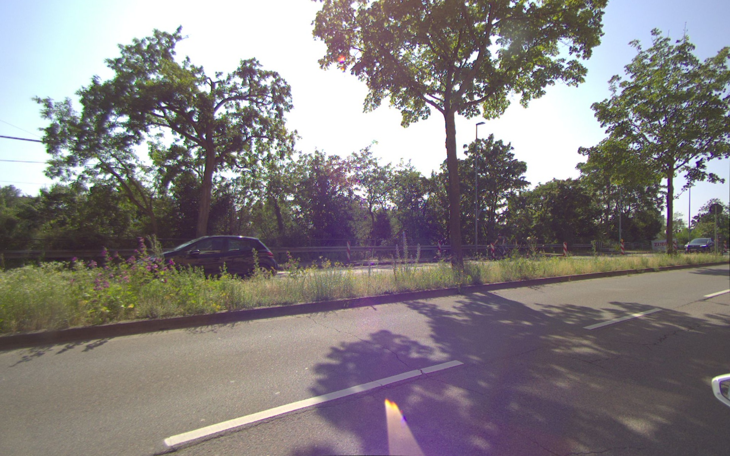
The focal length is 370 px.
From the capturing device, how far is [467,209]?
31.8 m

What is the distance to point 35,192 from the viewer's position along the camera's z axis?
846 inches

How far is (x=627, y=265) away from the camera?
1497cm

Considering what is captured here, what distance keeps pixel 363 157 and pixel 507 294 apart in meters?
17.9

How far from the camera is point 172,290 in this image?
697cm

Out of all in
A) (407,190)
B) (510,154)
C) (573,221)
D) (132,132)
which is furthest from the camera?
(573,221)

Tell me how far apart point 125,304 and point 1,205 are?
22.7 metres

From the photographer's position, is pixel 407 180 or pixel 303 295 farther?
pixel 407 180

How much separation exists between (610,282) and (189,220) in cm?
1981

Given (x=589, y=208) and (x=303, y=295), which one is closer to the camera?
(x=303, y=295)

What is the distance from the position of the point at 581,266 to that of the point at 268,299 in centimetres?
1123

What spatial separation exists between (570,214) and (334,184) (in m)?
29.1

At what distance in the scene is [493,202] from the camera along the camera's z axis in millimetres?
35893

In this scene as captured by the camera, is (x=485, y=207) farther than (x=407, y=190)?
Yes

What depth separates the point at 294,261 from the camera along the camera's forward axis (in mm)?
9052

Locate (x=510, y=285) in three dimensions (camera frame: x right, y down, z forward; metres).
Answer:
(3.88, 1.42, 10.18)

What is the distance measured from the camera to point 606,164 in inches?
834

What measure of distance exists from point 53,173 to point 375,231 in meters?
17.9

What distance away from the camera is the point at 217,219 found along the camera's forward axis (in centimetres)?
2087

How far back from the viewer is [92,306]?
592cm

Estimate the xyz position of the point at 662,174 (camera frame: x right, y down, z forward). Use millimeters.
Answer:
(17096, -3113, 21737)

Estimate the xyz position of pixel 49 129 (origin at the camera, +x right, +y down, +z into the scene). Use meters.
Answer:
(-13.89, -4.27, 16.36)

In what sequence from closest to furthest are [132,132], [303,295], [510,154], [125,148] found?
1. [303,295]
2. [125,148]
3. [132,132]
4. [510,154]
